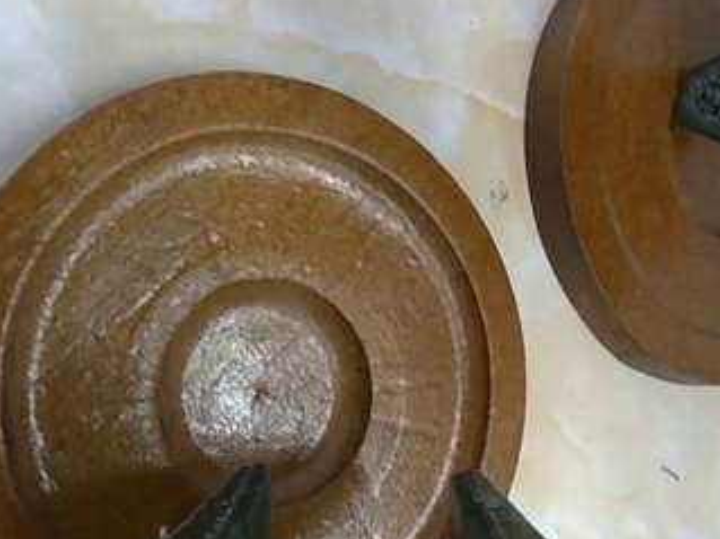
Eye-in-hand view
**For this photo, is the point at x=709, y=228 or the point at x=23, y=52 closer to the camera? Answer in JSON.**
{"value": "point at x=23, y=52"}

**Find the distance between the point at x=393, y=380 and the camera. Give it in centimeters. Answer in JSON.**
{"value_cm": 16.4}

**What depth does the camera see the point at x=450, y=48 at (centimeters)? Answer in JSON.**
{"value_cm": 18.7}

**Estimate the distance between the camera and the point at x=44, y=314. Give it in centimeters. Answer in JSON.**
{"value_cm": 13.4}

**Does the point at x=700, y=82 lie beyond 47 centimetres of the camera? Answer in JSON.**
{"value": false}

